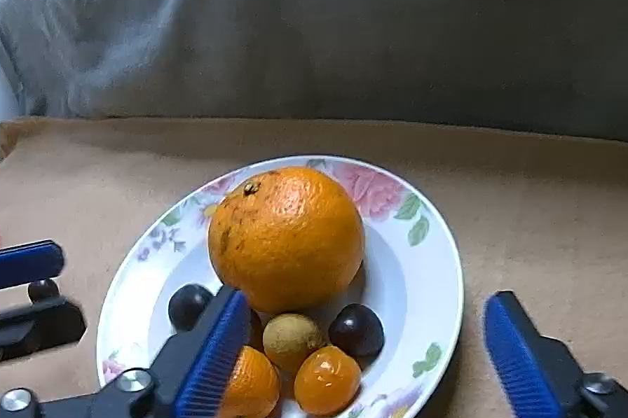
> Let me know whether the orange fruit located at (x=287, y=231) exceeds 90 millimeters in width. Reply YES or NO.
NO
